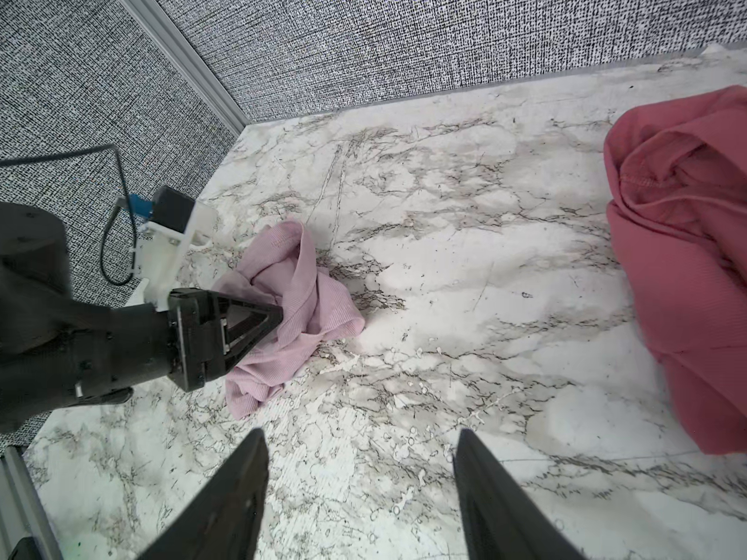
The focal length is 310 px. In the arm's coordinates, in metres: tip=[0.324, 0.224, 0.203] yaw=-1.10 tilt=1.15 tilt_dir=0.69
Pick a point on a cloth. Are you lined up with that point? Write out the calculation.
Cloth: at (707, 249)
Spot straight below the gripper: (471, 486)
Error right in the image ≈ 0.171 m
Error up in the image ≈ 0.104 m
Image right, in the arm's axes = (cos(yaw), sin(yaw)) = (cos(-1.10), sin(-1.10)) = (0.454, -0.891)
Image up, in the arm's axes = (-sin(yaw), cos(yaw)) = (0.891, 0.454)
Move = error right × image right + error up × image up = 0.171 × (0.454, -0.891) + 0.104 × (0.891, 0.454) = (0.170, -0.105) m
New position = tip + move = (0.324, 0.224) + (0.170, -0.105) = (0.494, 0.119) m
Length of the move = √(0.170² + (-0.105)²) = 0.200 m
Lined up (within 0.02 m)? 0.200 ≥ 0.02, so no
